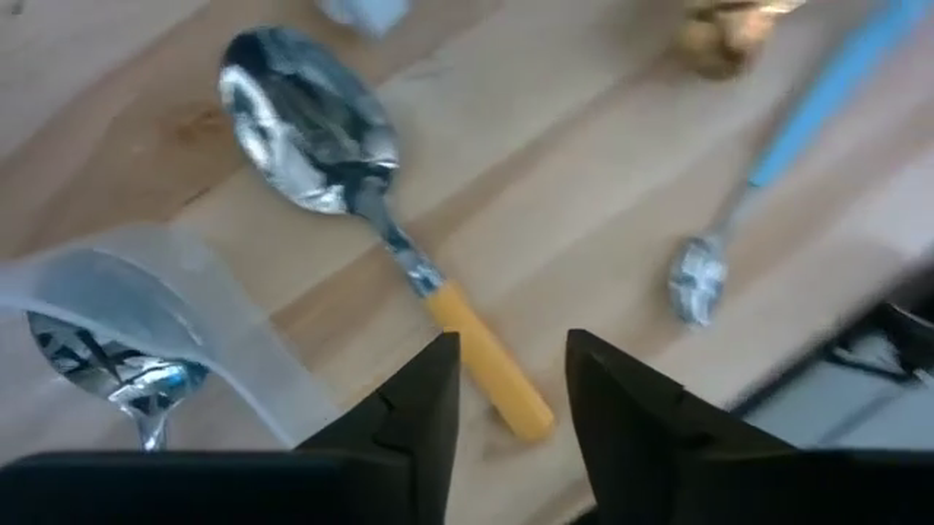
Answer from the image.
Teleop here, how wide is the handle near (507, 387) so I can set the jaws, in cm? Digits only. 1.7
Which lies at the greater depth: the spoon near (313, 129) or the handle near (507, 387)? handle
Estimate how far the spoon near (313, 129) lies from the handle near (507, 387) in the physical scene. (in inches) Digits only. 5.0
